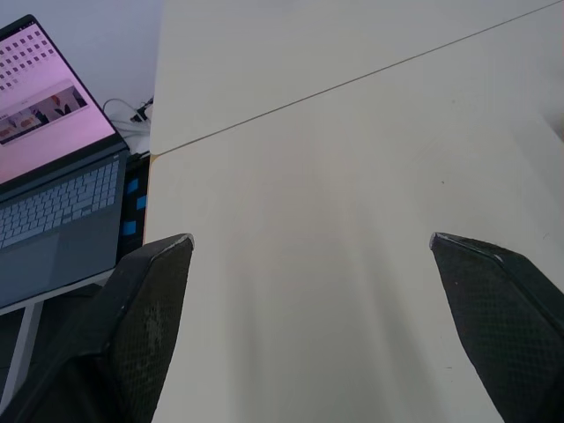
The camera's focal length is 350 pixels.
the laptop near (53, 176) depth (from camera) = 71.1 centimeters
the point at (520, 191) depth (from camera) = 22.1 centimeters
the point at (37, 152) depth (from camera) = 68.8 centimeters
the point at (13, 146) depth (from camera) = 67.8 centimeters
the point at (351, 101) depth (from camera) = 31.8 centimeters
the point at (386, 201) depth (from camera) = 25.1 centimeters
